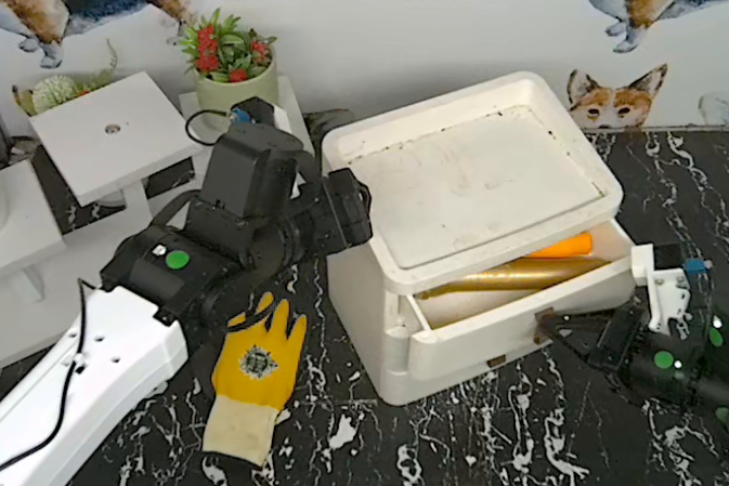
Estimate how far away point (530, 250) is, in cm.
81.2
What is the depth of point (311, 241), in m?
0.68
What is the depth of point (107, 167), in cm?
90.3
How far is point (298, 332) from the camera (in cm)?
100.3
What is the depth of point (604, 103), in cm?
124.3
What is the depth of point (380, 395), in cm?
96.2
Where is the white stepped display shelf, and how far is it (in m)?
(113, 143), 0.927 m
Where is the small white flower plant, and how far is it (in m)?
(50, 91), 1.069 m
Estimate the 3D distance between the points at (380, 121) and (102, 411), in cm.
47.8
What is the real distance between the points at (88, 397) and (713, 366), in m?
0.48
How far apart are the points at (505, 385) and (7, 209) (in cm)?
62.0
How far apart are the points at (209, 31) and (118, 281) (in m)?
0.47
